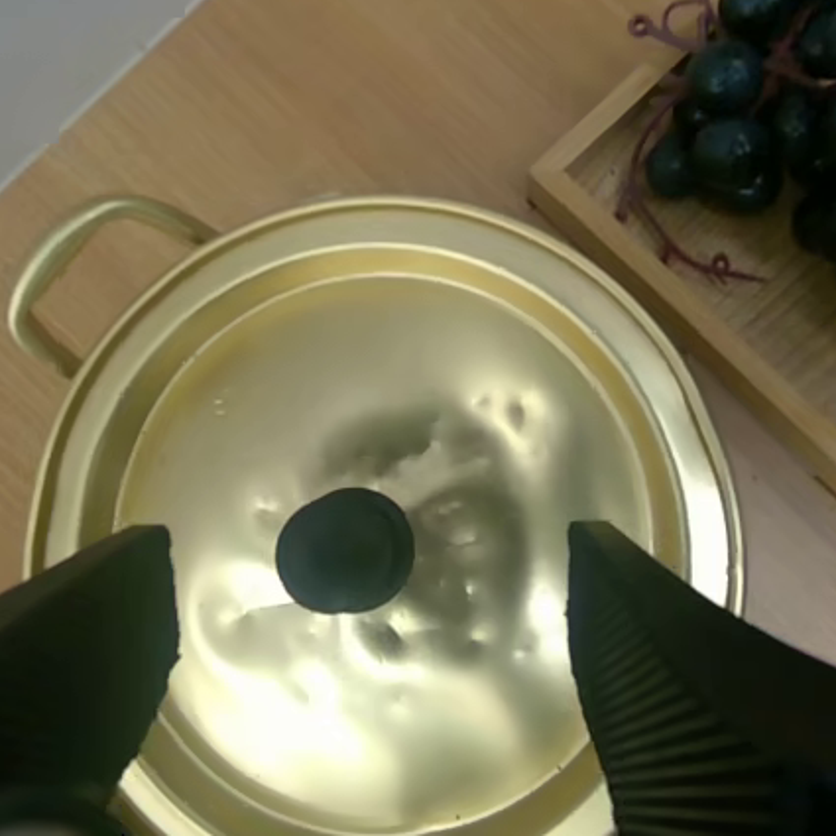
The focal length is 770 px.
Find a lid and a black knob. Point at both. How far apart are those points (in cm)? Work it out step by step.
Lid: at (408, 378), depth: about 18.7 cm
Black knob: at (347, 545), depth: about 15.2 cm
Difference across the image: about 3.4 cm
Depth difference = 18.7 - 15.2 = 3.5 cm
Total distance = sqrt(difference across the image^2 + depth difference^2) = sqrt(3.4^2 + 3.5^2) = 4.9 cm
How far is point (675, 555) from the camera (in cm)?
17.4
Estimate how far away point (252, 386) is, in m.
0.191
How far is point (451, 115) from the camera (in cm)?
27.4
